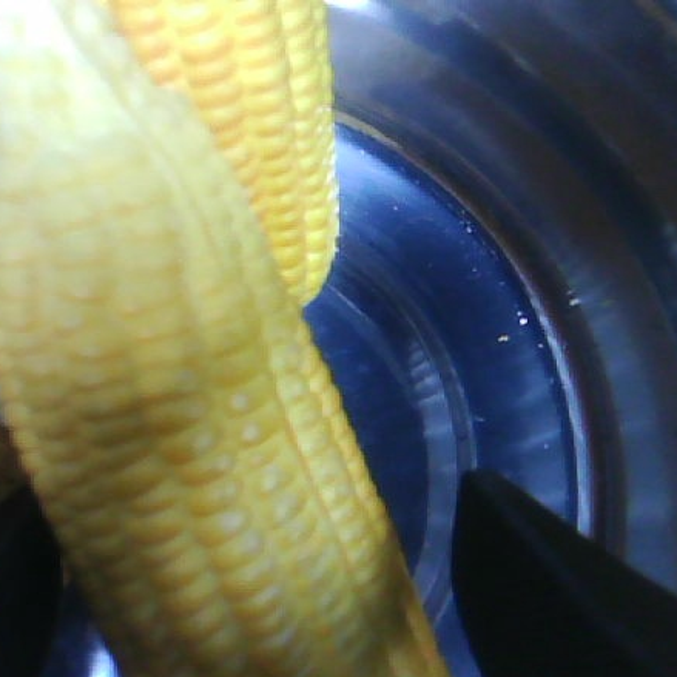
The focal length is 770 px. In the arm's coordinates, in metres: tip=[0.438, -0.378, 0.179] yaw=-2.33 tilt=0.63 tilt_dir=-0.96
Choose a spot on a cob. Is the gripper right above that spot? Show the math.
Cob: pixel (178, 423)
Going straight down, the gripper lands at: (254, 530)
Error right in the image ≈ -0.015 m
Error up in the image ≈ 0.012 m
Image right, in the arm's axes = (cos(yaw), sin(yaw)) = (cos(-2.33), sin(-2.33)) = (-0.688, -0.725)
Image up, in the arm's axes = (-sin(yaw), cos(yaw)) = (0.725, -0.688)
Move = error right × image right + error up × image up = -0.015 × (-0.688, -0.725) + 0.012 × (0.725, -0.688) = (0.019, 0.003) m
Target = tip + move = (0.438, -0.378) + (0.019, 0.003) = (0.457, -0.375) m
Distance to move = √(0.019² + 0.003²) = 0.019 m
Lined up (within 0.02 m)? 0.019 < 0.02, so yes
